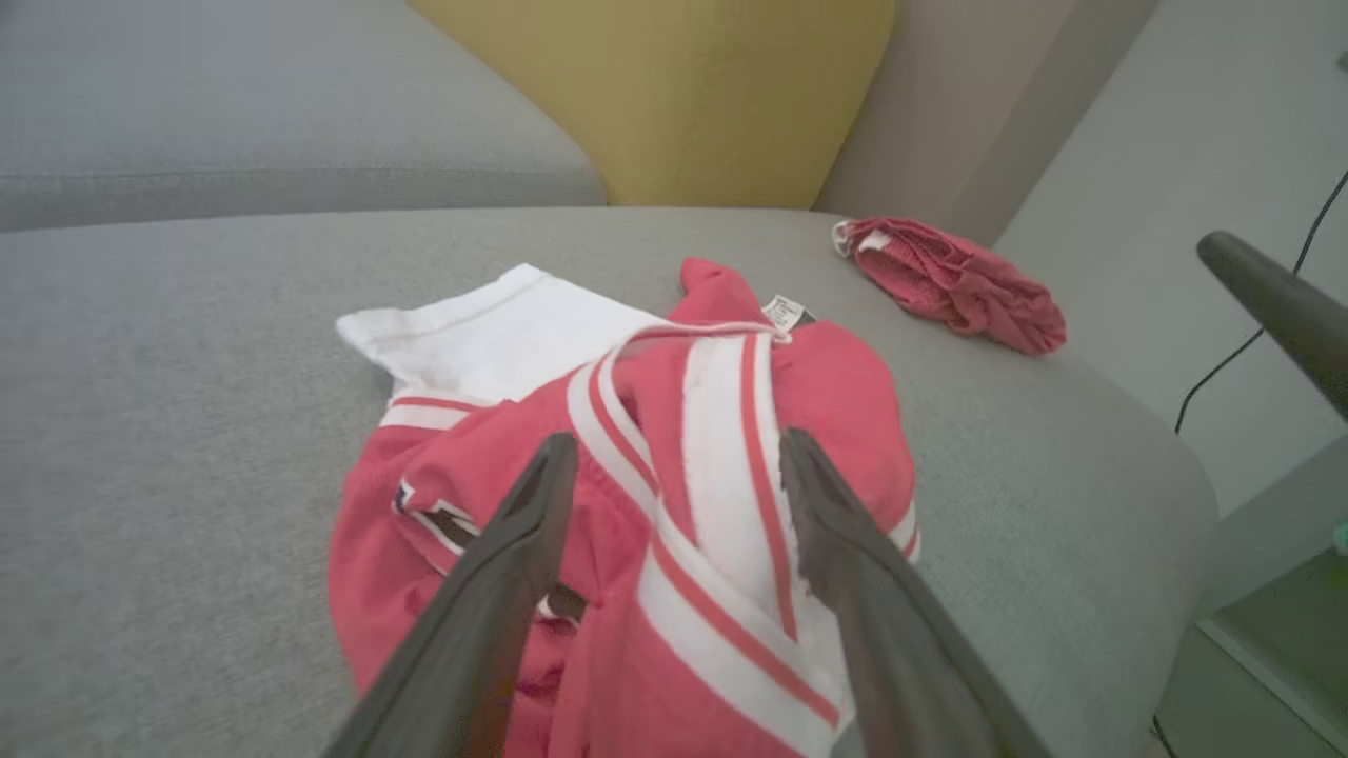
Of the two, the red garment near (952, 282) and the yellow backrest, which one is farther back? the yellow backrest
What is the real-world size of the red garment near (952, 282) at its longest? approx. 216 millimetres
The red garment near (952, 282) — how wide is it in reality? approx. 67 millimetres
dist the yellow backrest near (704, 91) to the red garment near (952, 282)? approx. 351 millimetres
